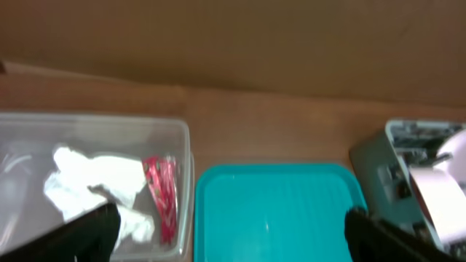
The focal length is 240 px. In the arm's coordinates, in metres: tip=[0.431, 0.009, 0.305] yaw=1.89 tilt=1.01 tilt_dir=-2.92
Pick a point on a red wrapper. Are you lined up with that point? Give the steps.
Red wrapper: pixel (159, 166)
Spot straight below the gripper: (202, 257)
Offset right in the image ~ -0.081 m
Offset up in the image ~ 0.130 m
Image right, in the arm's axes = (cos(yaw), sin(yaw)) = (cos(1.89), sin(1.89)) = (-0.314, 0.949)
Image up, in the arm's axes = (-sin(yaw), cos(yaw)) = (-0.949, -0.314)
Move = offset right * image right + offset up * image up = -0.081 * (-0.314, 0.949) + 0.130 * (-0.949, -0.314) = (-0.098, -0.118) m
New position = tip + move = (0.431, 0.009) + (-0.098, -0.118) = (0.333, -0.109) m
Distance to move = sqrt((-0.098)**2 + (-0.118)**2) = 0.153 m
Lined up (within 0.02 m)? 0.153 >= 0.02, so no
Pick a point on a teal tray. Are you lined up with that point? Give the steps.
Teal tray: pixel (272, 207)
Spot straight below the gripper: (202, 257)
Offset right in the image ~ 0.114 m
Offset up in the image ~ 0.078 m
Image right, in the arm's axes = (cos(yaw), sin(yaw)) = (cos(1.89), sin(1.89)) = (-0.314, 0.949)
Image up, in the arm's axes = (-sin(yaw), cos(yaw)) = (-0.949, -0.314)
Move = offset right * image right + offset up * image up = 0.114 * (-0.314, 0.949) + 0.078 * (-0.949, -0.314) = (-0.110, 0.084) m
New position = tip + move = (0.431, 0.009) + (-0.110, 0.084) = (0.321, 0.093) m
Distance to move = sqrt((-0.110)**2 + 0.084**2) = 0.138 m
Lined up (within 0.02 m)? 0.138 >= 0.02, so no
